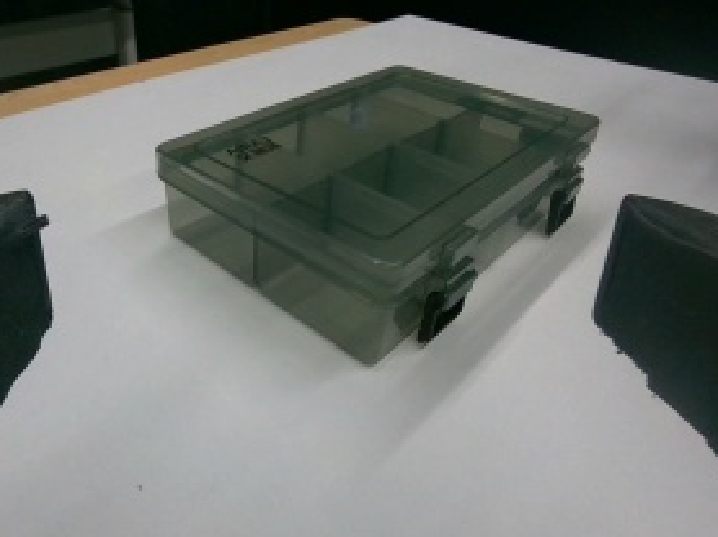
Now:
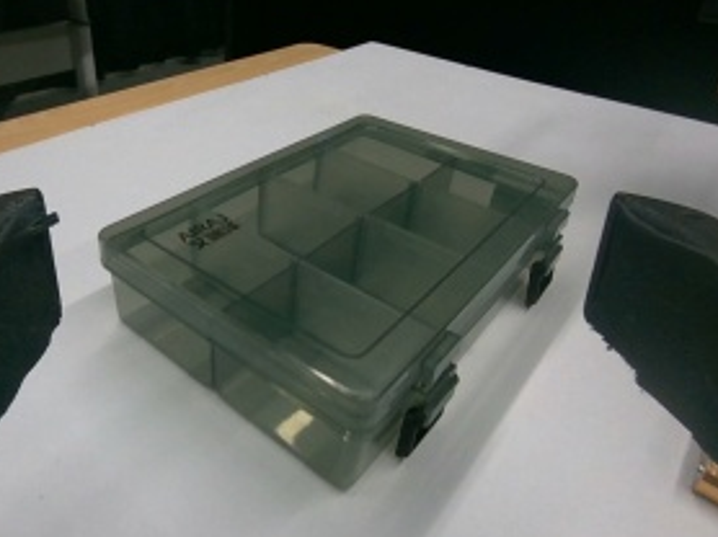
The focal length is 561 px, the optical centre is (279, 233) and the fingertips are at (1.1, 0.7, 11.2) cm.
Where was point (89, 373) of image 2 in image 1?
[144, 272]
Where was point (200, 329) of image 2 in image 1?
[245, 224]
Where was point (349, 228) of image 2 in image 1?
[381, 152]
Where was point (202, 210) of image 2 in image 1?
[249, 135]
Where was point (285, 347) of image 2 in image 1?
[321, 229]
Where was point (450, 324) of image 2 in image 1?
[468, 219]
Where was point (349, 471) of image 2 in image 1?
[374, 345]
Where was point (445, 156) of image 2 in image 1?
[474, 101]
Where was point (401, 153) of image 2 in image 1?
[432, 100]
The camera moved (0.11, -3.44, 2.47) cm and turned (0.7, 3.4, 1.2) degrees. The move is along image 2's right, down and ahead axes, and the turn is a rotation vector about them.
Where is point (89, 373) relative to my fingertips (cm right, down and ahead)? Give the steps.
Match in image 1: (144, 272)
Lens distortion: small
Corrected for the turn = (144, 272) rotated by (-0.7, -3.4, -1.2) degrees = (109, 283)
Disparity in y = 283 - 373 = -90 px
Pixels from centre = 283 - 233 = 50 px
Depth = (focal length × move down - pixels from centre × move ahead) / disparity = (561 × (-3.44) - 50 × 2.47) / (-90) = (-1929.84 - 123.5) / (-90) = -2053.34 / (-90) = 22.8 cm
Right of the camera = (x - centre x) × depth / focal length = (89 - 279) × 22.8 / 561 = -7.7 cm
Down from the camera = (y - centre y) × depth / focal length = (373 - 233) × 22.8 / 561 = 5.7 cm
Offset = (right, down, depth) - fingertips = (-7.7, 5.7, 22.8) - (1.1, 0.7, 11.2) = (-8.8, 5.0, 11.6) cm
Between the fingers? no
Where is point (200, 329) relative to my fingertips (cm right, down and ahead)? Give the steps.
Match in image 1: (245, 224)
Lens distortion: small
Corrected for the turn = (245, 224) rotated by (-0.7, -3.4, -1.2) degrees = (211, 232)
Disparity in y = 232 - 329 = -97 px
Pixels from centre = 232 - 233 = -1 px
Depth = (focal length × move down - pixels from centre × move ahead) / disparity = (561 × (-3.44) - (-1) × 2.47) / (-97) = (-1929.84 - (-2.47)) / (-97) = -1927.37 / (-97) = 19.9 cm
Right of the camera = (x - centre x) × depth / focal length = (200 - 279) × 19.9 / 561 = -2.8 cm
Down from the camera = (y - centre y) × depth / focal length = (329 - 233) × 19.9 / 561 = 3.4 cm
Offset = (right, down, depth) - fingertips = (-2.8, 3.4, 19.9) - (1.1, 0.7, 11.2) = (-3.9, 2.7, 8.7) cm
Between the fingers? no
